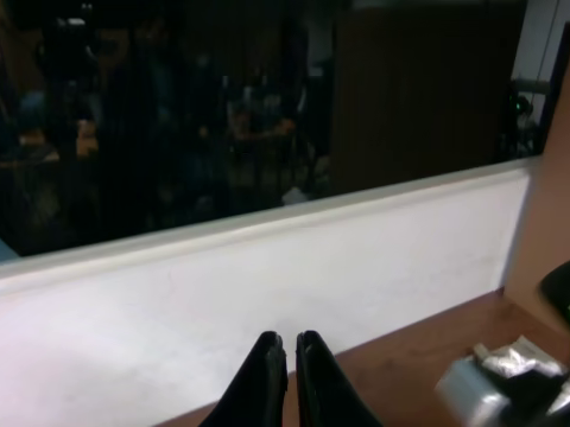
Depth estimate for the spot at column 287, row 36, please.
The camera is 62cm from the spot at column 287, row 36.
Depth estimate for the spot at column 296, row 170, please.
The camera is 72cm from the spot at column 296, row 170.
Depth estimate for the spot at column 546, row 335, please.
The camera is 95cm from the spot at column 546, row 335.
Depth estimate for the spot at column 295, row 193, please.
The camera is 74cm from the spot at column 295, row 193.
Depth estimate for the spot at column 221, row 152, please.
The camera is 65cm from the spot at column 221, row 152.
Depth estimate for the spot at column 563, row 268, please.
The camera is 27cm from the spot at column 563, row 268.
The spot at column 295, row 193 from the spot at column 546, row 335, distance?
roughly 76cm
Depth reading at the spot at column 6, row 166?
Depth: 51cm.
